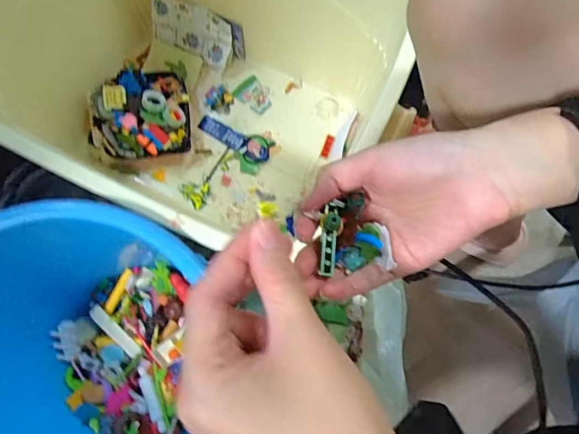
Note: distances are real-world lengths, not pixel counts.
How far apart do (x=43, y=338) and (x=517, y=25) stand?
0.676m

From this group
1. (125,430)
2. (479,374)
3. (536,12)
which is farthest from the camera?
(479,374)

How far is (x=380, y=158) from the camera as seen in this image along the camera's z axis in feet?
0.847

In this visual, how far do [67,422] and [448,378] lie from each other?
1.845 ft

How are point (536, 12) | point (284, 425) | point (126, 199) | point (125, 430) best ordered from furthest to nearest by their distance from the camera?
point (125, 430) → point (126, 199) → point (536, 12) → point (284, 425)

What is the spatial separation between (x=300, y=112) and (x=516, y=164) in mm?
553

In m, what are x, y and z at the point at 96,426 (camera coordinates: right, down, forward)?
(-0.272, 0.295, 0.618)

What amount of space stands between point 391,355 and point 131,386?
38.3cm

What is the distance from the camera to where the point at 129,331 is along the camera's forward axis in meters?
0.657

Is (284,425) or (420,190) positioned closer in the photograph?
(284,425)

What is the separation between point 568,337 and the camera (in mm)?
438

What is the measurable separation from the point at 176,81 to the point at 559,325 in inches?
25.46

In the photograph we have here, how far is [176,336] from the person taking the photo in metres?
0.644

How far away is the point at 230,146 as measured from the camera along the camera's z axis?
2.474 feet

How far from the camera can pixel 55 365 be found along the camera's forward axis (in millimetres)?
640

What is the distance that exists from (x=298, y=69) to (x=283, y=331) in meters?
0.630

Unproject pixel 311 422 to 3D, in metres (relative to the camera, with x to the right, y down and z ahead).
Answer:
(0.008, 0.077, 0.164)

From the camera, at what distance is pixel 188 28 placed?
0.748m

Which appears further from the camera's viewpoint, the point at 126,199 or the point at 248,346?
the point at 126,199

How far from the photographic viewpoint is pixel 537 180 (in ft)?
0.787

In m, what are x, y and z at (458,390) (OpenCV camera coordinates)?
(0.265, 0.271, 0.685)

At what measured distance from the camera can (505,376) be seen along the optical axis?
68.9 centimetres

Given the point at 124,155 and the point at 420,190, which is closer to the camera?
the point at 420,190
